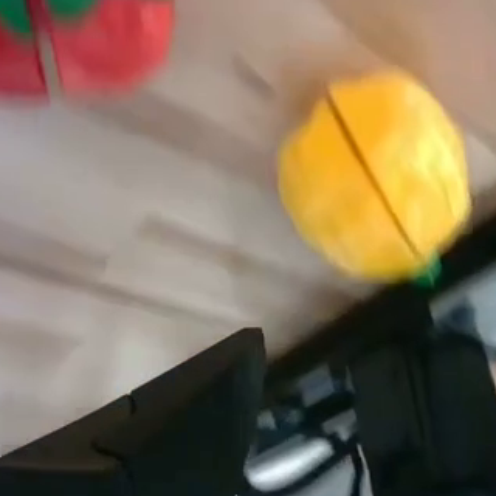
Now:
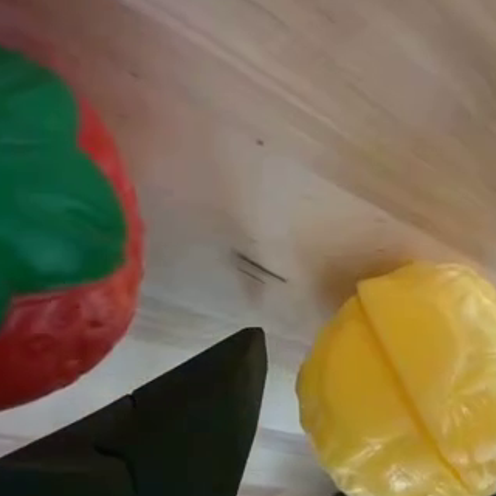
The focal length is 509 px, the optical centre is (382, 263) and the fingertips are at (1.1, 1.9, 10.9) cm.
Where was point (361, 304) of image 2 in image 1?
[330, 100]
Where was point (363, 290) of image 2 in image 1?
[332, 90]
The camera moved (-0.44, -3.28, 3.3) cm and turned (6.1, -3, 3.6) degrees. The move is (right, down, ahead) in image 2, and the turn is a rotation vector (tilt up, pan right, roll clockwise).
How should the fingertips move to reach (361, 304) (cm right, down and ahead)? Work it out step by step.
Same point in image 1: (330, 100)
Lens distortion: small
Corrected for the turn = (330, 100) rotated by (-6.1, 3, -3.6) degrees = (350, 161)
Disparity in y = 161 - 304 = -143 px
Pixels from centre = 161 - 263 = -102 px
Depth = (focal length * move down - pixels from centre * move ahead) / disparity = (509 * (-3.28) - (-102) * 3.3) / (-143) = (-1669.52 - (-336.6)) / (-143) = -1332.92 / (-143) = 9.3 cm
Right of the camera = (x - centre x) * depth / focal length = (361 - 382) * 9.3 / 509 = -0.4 cm
Down from the camera = (y - centre y) * depth / focal length = (304 - 263) * 9.3 / 509 = 0.7 cm
From the fingertips = (right, down, depth) - fingertips = (-0.4, 0.7, 9.3) - (1.1, 1.9, 10.9) = (-1.5, -1.2, -1.6) cm
Would the fingertips close on that exact spot? maybe
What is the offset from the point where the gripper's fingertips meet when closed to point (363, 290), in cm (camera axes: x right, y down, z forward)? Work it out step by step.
Same point in image 1: (332, 90)
Lens distortion: small
Corrected for the turn = (332, 90) rotated by (-6.1, 3, -3.6) degrees = (351, 152)
Disparity in y = 152 - 290 = -138 px
Pixels from centre = 152 - 263 = -111 px
Depth = (focal length * move down - pixels from centre * move ahead) / disparity = (509 * (-3.28) - (-111) * 3.3) / (-138) = (-1669.52 - (-366.3)) / (-138) = -1303.22 / (-138) = 9.4 cm
Right of the camera = (x - centre x) * depth / focal length = (363 - 382) * 9.4 / 509 = -0.4 cm
Down from the camera = (y - centre y) * depth / focal length = (290 - 263) * 9.4 / 509 = 0.5 cm
From the fingertips = (right, down, depth) - fingertips = (-0.4, 0.5, 9.4) - (1.1, 1.9, 10.9) = (-1.5, -1.4, -1.5) cm
Would the fingertips close on that exact spot? maybe
